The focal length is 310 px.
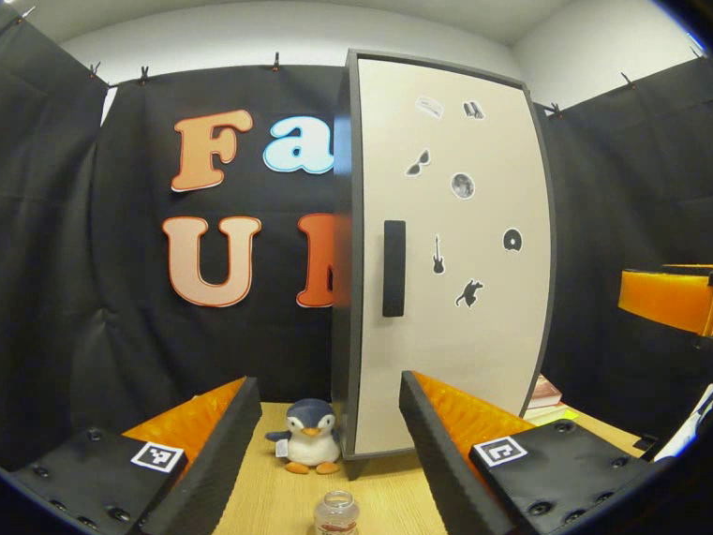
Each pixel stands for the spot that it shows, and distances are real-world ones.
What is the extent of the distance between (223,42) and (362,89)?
37.20 inches

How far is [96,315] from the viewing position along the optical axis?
670 mm

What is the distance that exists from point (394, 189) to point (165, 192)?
778 millimetres

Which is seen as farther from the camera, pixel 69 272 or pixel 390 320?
pixel 69 272

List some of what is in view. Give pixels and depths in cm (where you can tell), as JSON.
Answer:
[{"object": "door", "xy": [447, 259], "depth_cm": 45.1}, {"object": "bottle", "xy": [335, 518]}, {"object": "penguin", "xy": [310, 437], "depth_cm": 52.9}]

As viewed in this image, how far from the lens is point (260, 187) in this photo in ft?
2.789

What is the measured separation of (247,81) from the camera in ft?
2.714

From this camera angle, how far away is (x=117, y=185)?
2.331 feet

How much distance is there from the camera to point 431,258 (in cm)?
44.6

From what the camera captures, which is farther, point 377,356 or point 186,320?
point 186,320

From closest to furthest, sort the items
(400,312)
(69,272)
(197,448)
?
(197,448), (400,312), (69,272)

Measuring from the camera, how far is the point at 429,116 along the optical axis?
43.1 cm

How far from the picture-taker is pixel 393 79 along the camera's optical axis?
0.417 meters

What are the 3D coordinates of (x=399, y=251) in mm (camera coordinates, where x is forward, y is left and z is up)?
(419, -61, 25)

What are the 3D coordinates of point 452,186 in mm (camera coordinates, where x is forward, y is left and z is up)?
(445, -155, 142)

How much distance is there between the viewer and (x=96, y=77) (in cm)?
52.4

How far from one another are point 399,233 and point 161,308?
83.1 cm

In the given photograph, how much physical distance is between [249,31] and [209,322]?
130.9 centimetres
